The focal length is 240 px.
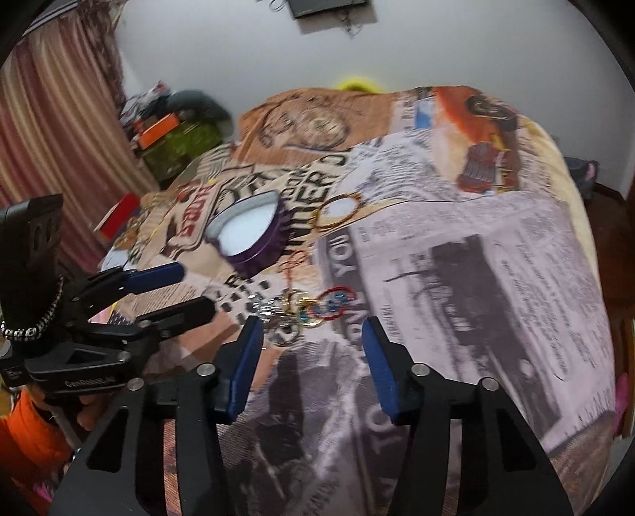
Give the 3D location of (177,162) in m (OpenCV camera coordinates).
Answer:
(-0.872, -0.658, 1.358)

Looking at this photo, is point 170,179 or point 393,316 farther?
point 170,179

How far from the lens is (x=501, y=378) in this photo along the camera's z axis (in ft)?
0.34

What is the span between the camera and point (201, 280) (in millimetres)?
268

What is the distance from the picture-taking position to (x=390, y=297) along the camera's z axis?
0.16 metres

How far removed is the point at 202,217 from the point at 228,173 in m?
0.23

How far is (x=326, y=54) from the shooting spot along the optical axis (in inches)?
38.02

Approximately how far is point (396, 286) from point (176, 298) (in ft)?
0.77

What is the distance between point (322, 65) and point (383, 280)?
138.8 centimetres

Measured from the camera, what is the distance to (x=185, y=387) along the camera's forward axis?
0.07 m

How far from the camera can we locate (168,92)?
1.18 metres

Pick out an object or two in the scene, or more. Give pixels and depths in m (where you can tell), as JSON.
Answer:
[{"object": "bangle", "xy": [337, 212]}, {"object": "tin", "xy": [250, 234], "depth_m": 0.256}]

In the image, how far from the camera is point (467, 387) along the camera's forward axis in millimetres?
66

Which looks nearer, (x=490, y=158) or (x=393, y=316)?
(x=393, y=316)

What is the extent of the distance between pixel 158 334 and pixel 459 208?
10.47 inches

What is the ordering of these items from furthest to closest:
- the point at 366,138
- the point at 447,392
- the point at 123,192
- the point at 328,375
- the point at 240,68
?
the point at 123,192 → the point at 240,68 → the point at 366,138 → the point at 328,375 → the point at 447,392

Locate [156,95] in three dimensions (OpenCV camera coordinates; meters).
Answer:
(-1.032, -1.127, 1.116)

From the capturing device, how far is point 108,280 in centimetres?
15.2
